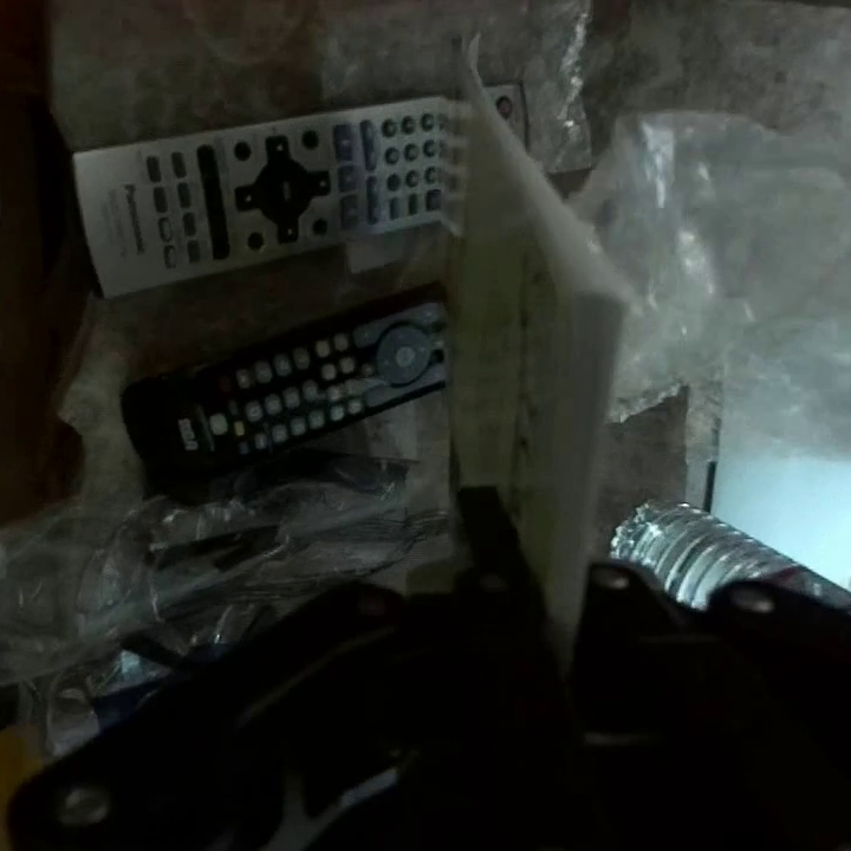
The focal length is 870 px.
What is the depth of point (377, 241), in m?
0.35
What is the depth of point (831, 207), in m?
0.43
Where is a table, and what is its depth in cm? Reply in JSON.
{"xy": [169, 70], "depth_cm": 30.7}
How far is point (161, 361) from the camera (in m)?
0.34
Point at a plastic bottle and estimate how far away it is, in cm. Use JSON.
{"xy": [723, 554], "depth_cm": 47.1}
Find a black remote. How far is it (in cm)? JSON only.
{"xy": [299, 377], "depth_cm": 35.5}
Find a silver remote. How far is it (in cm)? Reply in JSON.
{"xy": [275, 200], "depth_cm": 32.0}
